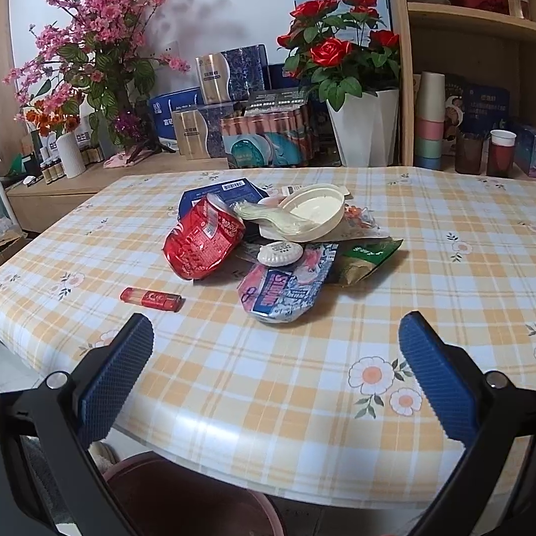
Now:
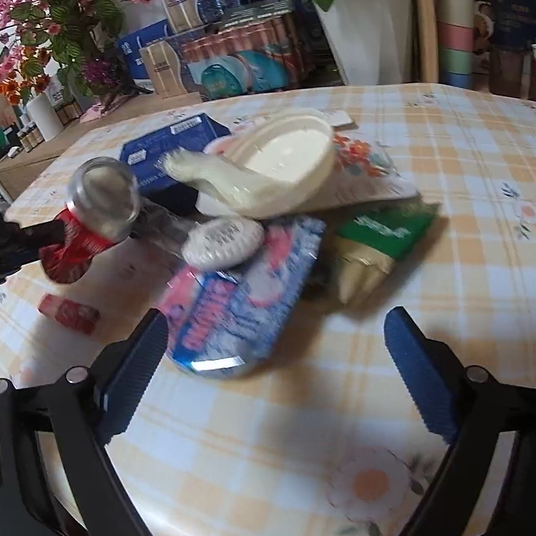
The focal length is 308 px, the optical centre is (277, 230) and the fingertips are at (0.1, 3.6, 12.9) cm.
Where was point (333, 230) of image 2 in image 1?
[340, 252]
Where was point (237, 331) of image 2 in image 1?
[293, 296]
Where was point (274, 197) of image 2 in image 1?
[311, 231]
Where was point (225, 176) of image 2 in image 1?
[282, 218]
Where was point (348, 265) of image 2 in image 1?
[350, 268]
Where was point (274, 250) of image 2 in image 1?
[310, 259]
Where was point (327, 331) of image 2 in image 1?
[339, 303]
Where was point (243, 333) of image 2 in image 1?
[298, 296]
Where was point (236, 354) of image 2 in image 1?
[294, 307]
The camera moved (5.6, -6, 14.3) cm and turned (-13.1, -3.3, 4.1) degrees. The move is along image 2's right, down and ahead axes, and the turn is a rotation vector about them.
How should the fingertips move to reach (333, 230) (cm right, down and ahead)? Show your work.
In image 1: (340, 252)
Lens distortion: small
Without the rotation = (340, 252) rotated by (13.1, 3.3, -4.1) degrees = (359, 176)
Shift in y = 176 - 230 = -54 px
Pixels from centre = 176 - 230 = -54 px
Depth = (focal length × move down - pixels from centre × move ahead) / shift = (308 × (-6) - (-54) × 14.3) / (-54) = (-1848 - (-772.2)) / (-54) = -1075.8 / (-54) = 19.9 cm
Right of the camera = (x - centre x) × depth / focal length = (333 - 277) × 19.9 / 308 = 3.6 cm
Down from the camera = (y - centre y) × depth / focal length = (230 - 230) × 19.9 / 308 = 0.0 cm
From the fingertips = (right, down, depth) - fingertips = (3.6, 0.0, 19.9) - (0.1, 3.6, 12.9) = (3.5, -3.6, 7.0) cm
Would closing now pinch that exact spot? no
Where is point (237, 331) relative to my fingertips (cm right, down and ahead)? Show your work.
In image 1: (293, 296)
Lens distortion: small
Without the rotation = (293, 296) rotated by (13.1, 3.3, -4.1) degrees = (312, 223)
Shift in y = 223 - 331 = -108 px
Pixels from centre = 223 - 230 = -7 px
Depth = (focal length × move down - pixels from centre × move ahead) / shift = (308 × (-6) - (-7) × 14.3) / (-108) = (-1848 - (-100.1)) / (-108) = -1747.9 / (-108) = 16.2 cm
Right of the camera ≈ -2.2 cm
Down from the camera ≈ 5.5 cm
From the fingertips = (right, down, depth) - fingertips = (-2.2, 5.5, 16.2) - (0.1, 3.6, 12.9) = (-2.3, 1.9, 3.3) cm
Would closing now pinch that exact spot? no
